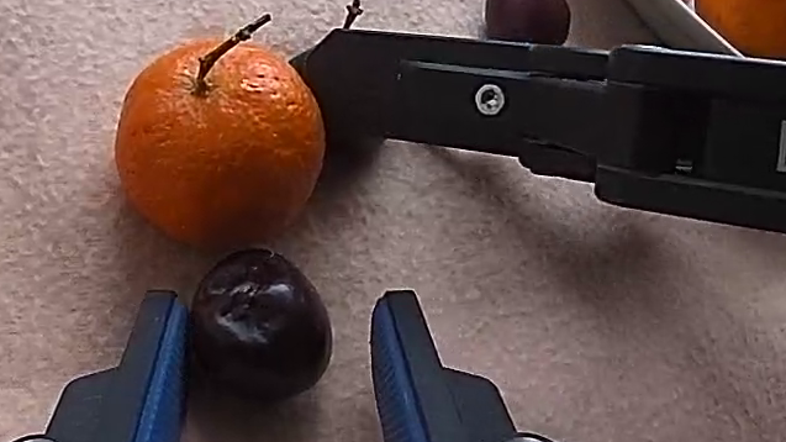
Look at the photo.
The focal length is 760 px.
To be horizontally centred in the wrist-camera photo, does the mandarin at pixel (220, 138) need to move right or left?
Right
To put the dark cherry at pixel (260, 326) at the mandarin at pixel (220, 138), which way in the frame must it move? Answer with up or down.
Up
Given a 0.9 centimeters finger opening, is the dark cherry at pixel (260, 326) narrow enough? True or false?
False
